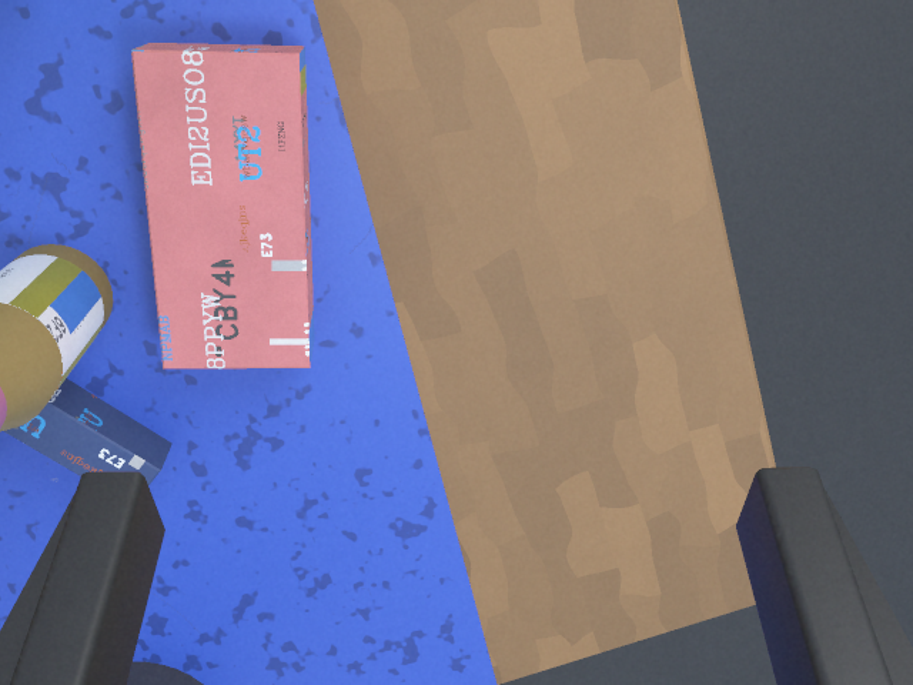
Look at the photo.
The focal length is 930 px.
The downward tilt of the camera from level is 67 deg.
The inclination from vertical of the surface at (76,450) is 90 deg.
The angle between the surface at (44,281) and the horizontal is 90 deg.
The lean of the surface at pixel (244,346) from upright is 90 deg.
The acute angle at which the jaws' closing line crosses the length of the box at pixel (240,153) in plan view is 88 deg.
